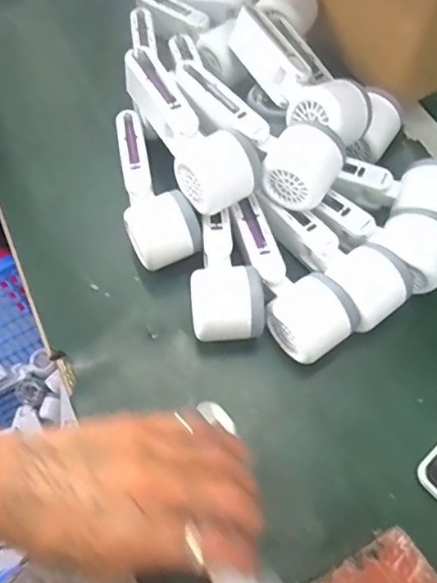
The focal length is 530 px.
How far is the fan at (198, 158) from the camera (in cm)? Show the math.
Opposite edges: (137, 47), (222, 211)
Real size ~ 16.2 cm
Size in the image = sqrt((222 - 137)**2 + (211 - 47)**2) = 185 px
Distance = focal length * real size / size in the image = 530 * 16.2 / 185 = 46.4 cm
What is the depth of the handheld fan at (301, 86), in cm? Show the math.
Opposite edges: (230, 35), (363, 135)
Real size ~ 15.2 cm
Size in the image = sqrt((363 - 230)**2 + (135 - 35)**2) = 166 px
Distance = focal length * real size / size in the image = 530 * 15.2 / 166 = 48.5 cm
